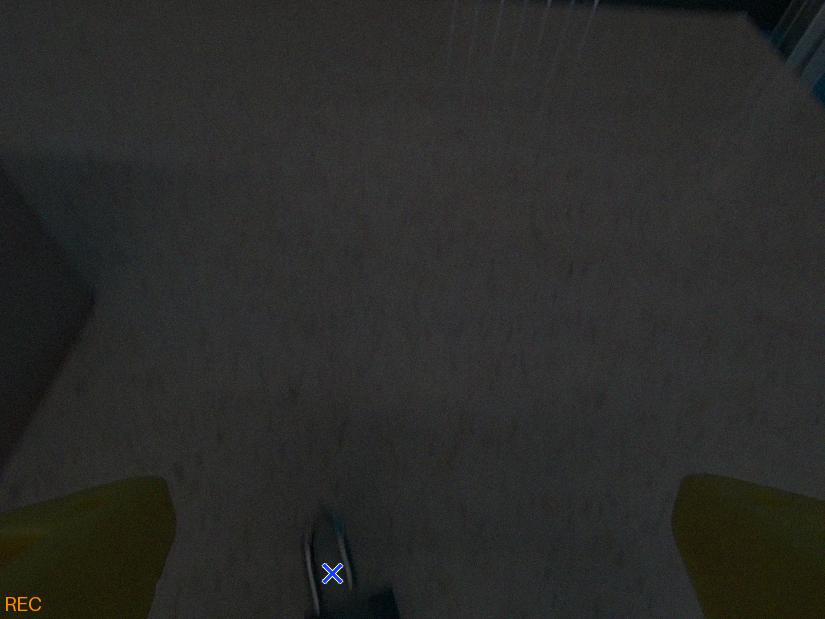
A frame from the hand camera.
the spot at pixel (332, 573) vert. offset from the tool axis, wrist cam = 6.0 cm down
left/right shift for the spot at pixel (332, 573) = 2.6 cm to the left
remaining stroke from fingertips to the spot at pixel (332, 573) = 3.0 cm
